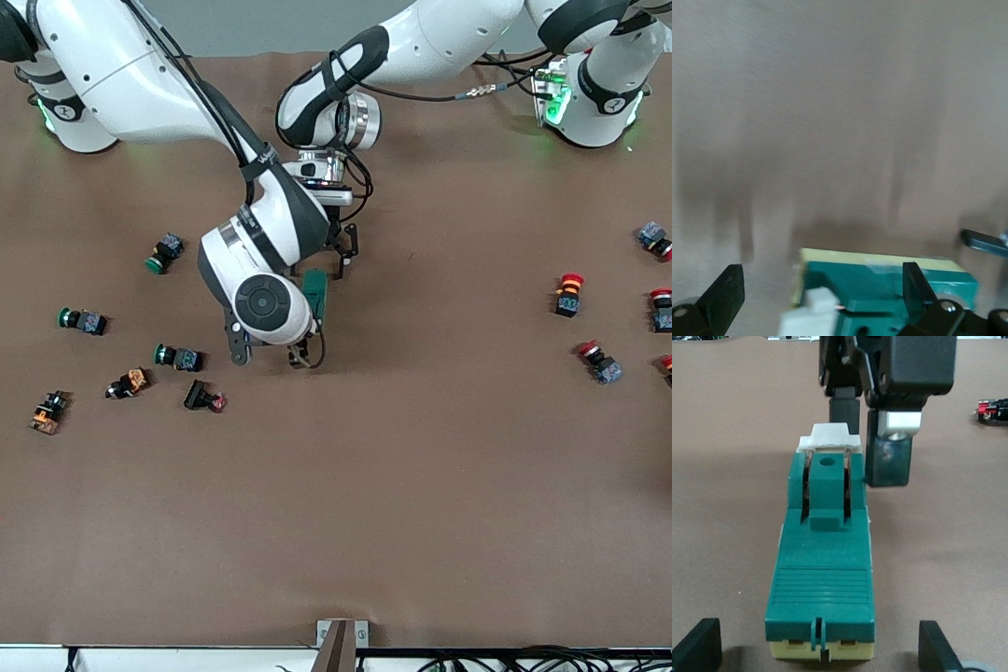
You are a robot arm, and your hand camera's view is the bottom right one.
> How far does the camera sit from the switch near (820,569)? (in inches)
5.9 in
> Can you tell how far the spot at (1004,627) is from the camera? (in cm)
16.0 cm
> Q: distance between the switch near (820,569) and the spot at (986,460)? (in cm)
20.4 cm
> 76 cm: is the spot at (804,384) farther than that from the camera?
No
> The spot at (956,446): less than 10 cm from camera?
No
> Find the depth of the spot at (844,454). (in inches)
7.8 in
